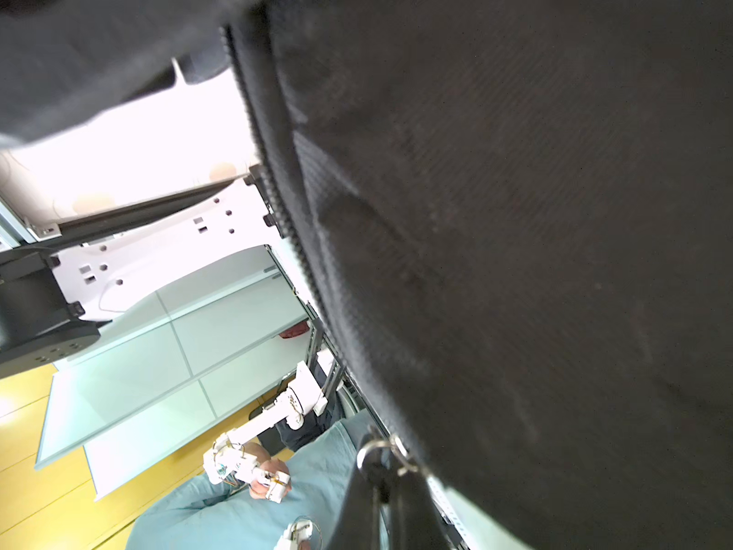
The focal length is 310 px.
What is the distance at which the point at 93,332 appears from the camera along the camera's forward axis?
31.2 centimetres

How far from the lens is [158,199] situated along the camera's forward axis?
65.0cm

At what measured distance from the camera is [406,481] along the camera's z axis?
7.1cm

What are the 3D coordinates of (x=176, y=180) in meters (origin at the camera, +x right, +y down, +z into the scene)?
(-0.378, -0.177, 0.642)

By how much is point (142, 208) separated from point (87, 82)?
2.302ft

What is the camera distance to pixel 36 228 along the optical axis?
54.5 cm

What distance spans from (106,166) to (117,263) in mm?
338

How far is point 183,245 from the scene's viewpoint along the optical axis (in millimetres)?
329

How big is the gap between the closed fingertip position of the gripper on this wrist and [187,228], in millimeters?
317

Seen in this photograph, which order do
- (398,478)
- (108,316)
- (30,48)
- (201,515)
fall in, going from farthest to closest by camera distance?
(201,515) → (108,316) → (398,478) → (30,48)

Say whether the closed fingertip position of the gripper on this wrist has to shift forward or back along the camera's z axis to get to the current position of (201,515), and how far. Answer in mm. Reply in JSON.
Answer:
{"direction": "forward", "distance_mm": 765}

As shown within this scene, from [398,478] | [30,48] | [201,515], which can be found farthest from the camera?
[201,515]

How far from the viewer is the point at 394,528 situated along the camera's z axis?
61 mm

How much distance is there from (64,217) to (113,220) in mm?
64

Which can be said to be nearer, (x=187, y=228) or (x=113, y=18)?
(x=113, y=18)

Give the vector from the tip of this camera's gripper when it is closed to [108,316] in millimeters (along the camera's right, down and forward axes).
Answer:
(-257, -13, 223)

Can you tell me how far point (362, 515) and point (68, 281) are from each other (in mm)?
362

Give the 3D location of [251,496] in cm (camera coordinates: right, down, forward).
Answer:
(-31.4, 57.4, 87.9)

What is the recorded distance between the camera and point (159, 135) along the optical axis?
55.4 centimetres

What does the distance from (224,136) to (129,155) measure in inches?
6.31

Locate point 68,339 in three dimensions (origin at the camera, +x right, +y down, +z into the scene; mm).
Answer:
(-267, 54, 296)

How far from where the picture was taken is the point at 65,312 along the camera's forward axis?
11.76 inches

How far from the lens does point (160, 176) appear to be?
2.017 feet

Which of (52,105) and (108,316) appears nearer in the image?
(52,105)

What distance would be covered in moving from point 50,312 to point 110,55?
1.138 ft

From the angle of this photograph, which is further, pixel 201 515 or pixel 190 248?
pixel 201 515
